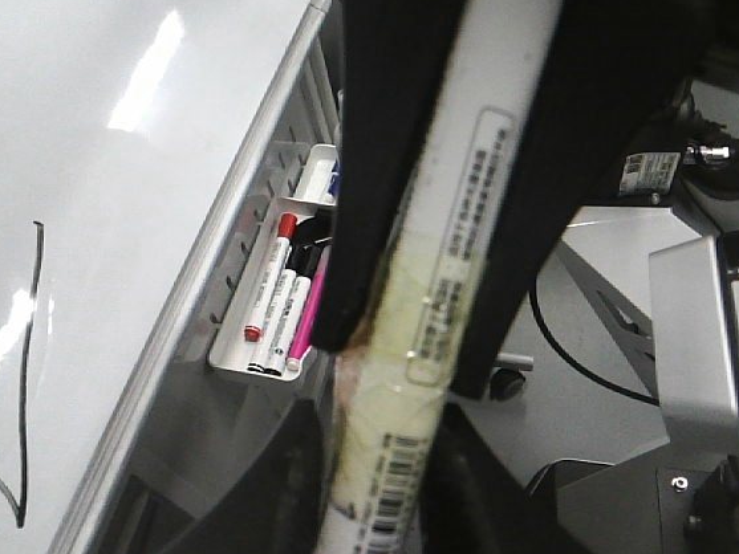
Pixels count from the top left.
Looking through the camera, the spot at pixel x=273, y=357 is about 57.5 centimetres away.
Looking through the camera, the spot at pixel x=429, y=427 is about 10.0 centimetres away.
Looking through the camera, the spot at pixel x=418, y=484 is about 10.0 centimetres away.
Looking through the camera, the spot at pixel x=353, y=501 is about 9.9 centimetres away.
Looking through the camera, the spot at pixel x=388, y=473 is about 9.8 centimetres away.
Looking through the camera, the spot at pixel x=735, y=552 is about 38.8 centimetres away.
